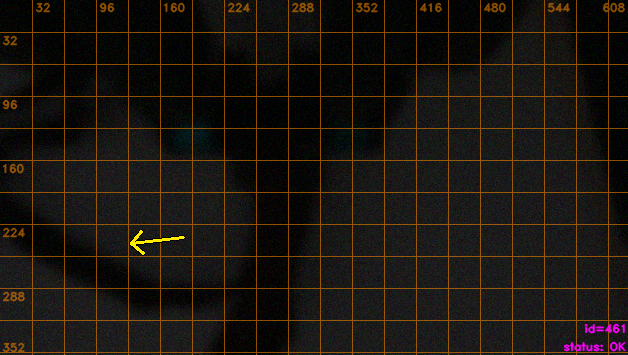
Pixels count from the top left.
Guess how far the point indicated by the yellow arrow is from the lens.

5.7 inches

